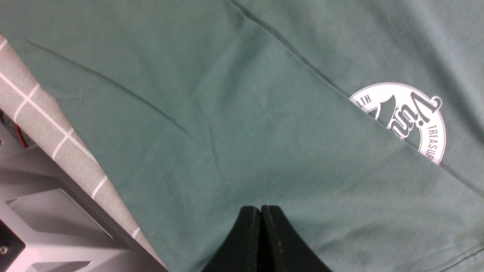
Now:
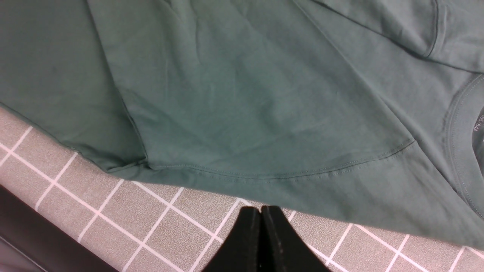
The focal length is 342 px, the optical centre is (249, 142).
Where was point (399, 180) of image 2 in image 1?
out of view
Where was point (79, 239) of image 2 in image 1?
[134, 235]
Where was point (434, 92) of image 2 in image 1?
out of view
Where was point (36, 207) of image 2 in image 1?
[93, 196]
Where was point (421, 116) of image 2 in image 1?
out of view
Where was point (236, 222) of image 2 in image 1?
on the gripper
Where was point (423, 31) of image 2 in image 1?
out of view
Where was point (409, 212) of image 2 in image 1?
out of view
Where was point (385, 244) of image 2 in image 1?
out of view
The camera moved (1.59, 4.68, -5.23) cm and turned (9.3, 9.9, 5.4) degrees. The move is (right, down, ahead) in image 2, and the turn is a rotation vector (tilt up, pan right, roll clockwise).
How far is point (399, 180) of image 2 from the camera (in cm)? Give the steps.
In image 1: out of view, so can't triangulate
Depth ≈ 30.4 cm
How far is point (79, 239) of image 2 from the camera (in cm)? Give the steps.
In image 1: (134, 235)
Lens distortion: small
Without the rotation = (134, 235) rotated by (-9.3, -9.9, -5.4) degrees = (67, 324)
Shift in y = 324 - 239 = 85 px
Pixels from centre = 324 - 142 = 182 px
Depth = (focal length × move down - pixels from centre × move ahead) / shift = (342 × 4.68 - 182 × (-5.23)) / 85 = (1600.56 - (-951.86)) / 85 = 2552.42 / 85 = 30.0 cm
